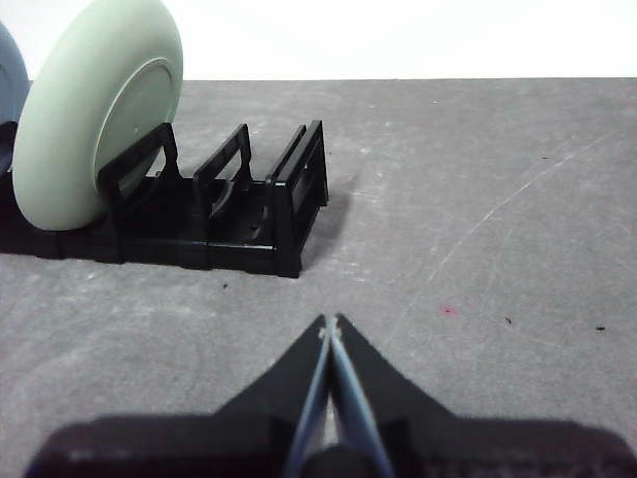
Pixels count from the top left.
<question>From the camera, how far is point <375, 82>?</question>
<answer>72.7 cm</answer>
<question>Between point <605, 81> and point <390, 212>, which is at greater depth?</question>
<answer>point <605, 81></answer>
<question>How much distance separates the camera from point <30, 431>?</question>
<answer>25.4 cm</answer>
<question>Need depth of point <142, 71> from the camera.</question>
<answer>33.2 cm</answer>
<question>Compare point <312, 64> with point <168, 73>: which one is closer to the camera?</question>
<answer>point <168, 73></answer>
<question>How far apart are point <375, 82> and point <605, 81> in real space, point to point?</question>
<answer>32.8 cm</answer>
